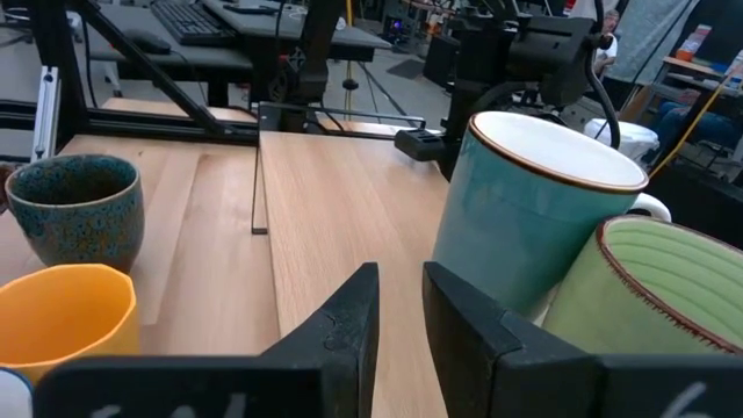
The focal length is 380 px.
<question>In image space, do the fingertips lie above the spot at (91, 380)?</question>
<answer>yes</answer>
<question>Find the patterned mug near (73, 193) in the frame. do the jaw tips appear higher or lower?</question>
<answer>lower</answer>
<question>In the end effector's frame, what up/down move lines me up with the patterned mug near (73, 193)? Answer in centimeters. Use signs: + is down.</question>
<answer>6.1</answer>
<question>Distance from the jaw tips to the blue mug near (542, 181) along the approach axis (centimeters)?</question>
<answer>7.0</answer>
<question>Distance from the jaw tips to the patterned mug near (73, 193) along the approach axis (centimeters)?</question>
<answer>26.9</answer>
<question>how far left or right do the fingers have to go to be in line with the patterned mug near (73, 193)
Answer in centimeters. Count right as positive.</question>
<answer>-31.4</answer>
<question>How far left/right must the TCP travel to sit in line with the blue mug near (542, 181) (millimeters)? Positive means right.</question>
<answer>69</answer>
